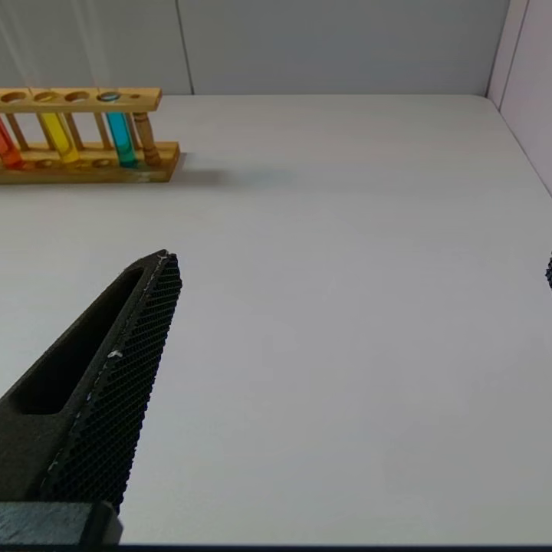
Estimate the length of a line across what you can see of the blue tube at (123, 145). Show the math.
Real size ~ 5.6 cm
Endpoints: (114, 112), (129, 167)
Size in the image = sqrt((129 - 114)**2 + (167 - 112)**2) = 57 px
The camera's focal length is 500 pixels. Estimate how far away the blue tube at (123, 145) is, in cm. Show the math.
Distance from the camera = focal length * real size / size in the image = 500 * 5.6 / 57 = 49.1 cm
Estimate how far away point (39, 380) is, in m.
0.08
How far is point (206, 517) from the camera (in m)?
0.24
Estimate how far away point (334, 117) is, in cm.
67.2
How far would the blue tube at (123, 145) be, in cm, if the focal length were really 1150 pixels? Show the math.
Distance from the camera = focal length * real size / size in the image = 1150 * 5.6 / 57 = 113.0 cm
